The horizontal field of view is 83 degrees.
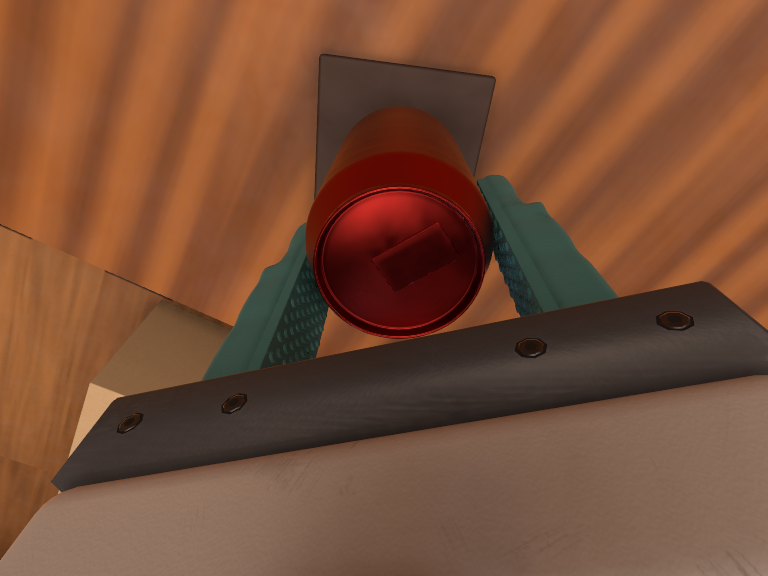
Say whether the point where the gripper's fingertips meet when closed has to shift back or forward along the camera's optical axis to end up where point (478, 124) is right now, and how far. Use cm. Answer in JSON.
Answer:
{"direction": "forward", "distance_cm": 7.3}

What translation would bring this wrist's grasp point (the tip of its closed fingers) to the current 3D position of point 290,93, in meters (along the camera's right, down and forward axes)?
(-0.064, -0.089, 0.075)

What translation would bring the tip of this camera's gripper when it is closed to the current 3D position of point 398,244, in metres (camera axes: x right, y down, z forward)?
(-0.004, 0.013, -0.052)

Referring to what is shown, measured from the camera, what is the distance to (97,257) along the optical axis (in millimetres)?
320

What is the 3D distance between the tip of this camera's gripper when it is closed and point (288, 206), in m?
0.136

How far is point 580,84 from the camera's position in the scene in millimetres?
251

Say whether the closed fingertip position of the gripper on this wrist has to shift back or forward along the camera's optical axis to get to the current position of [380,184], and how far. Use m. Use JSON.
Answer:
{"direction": "back", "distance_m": 0.059}

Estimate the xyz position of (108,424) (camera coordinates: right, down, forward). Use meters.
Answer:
(-0.051, 0.025, 0.080)

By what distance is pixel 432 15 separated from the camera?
0.236 m

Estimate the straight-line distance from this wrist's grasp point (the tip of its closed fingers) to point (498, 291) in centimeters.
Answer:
16.3

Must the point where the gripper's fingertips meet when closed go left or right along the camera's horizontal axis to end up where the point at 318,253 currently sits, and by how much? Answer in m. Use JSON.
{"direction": "left", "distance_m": 0.028}

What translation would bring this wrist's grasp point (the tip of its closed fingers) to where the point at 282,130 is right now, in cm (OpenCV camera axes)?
(-7.1, -7.1, 8.6)

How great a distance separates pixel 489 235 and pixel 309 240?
58 mm

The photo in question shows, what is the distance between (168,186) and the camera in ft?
0.953

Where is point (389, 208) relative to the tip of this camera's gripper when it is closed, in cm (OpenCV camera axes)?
(-0.7, 0.3, -5.6)

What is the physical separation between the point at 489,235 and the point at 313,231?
0.056 metres

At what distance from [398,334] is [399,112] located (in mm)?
104

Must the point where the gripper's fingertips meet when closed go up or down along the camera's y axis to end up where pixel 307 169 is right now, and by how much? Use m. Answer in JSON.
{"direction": "up", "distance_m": 0.050}

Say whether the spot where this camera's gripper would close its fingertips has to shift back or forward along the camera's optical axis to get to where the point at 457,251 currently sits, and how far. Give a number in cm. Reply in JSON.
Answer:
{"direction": "back", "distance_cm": 5.1}

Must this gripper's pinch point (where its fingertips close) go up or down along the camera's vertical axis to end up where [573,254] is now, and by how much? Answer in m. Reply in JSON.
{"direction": "down", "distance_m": 0.018}
